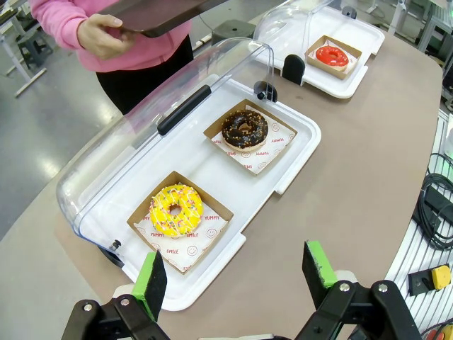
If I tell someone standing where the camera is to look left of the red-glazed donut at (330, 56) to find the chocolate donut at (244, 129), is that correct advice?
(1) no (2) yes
(2) yes
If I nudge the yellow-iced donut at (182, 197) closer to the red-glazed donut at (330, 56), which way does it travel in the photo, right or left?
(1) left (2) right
(2) right
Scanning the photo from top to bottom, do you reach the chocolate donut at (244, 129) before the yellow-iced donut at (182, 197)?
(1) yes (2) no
(1) yes
